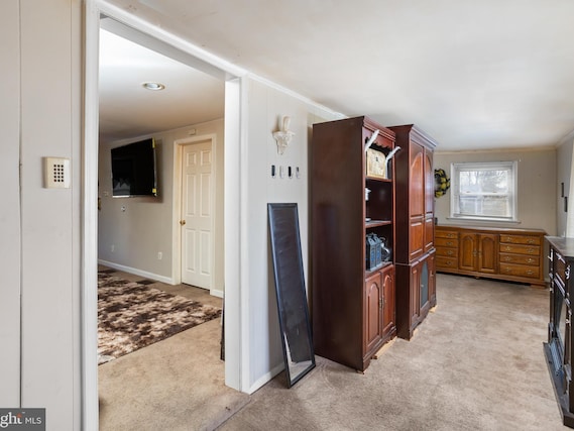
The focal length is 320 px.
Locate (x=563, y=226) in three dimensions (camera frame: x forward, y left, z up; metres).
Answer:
(4.34, -3.91, -0.16)

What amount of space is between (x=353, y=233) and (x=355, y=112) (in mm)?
1382

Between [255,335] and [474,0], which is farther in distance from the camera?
[255,335]

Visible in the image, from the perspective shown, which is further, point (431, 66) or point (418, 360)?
point (418, 360)

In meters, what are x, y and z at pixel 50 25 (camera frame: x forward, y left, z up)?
(1.24, 0.89, 0.72)

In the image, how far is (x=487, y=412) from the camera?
197 cm

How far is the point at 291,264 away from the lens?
8.11 ft

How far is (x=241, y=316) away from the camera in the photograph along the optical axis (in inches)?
85.9

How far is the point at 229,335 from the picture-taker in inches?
88.7

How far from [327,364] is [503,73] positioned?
2510mm

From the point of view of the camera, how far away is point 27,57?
3.89 ft

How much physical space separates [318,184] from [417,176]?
1208 millimetres

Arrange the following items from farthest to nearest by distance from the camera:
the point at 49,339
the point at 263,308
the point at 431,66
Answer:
the point at 263,308 > the point at 431,66 > the point at 49,339

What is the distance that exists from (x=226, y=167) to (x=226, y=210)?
0.99 ft

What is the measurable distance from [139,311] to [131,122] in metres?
2.39

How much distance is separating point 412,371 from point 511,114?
2.68 metres

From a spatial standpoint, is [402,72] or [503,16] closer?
[503,16]

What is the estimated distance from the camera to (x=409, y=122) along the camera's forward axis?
352cm

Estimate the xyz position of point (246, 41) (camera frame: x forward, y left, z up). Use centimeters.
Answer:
(174, 22, 95)

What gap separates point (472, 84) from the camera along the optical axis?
91.0 inches

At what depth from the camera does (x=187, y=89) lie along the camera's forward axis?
112 inches

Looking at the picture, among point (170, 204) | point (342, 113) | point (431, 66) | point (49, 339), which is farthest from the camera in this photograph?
point (170, 204)

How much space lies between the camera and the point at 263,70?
213 centimetres
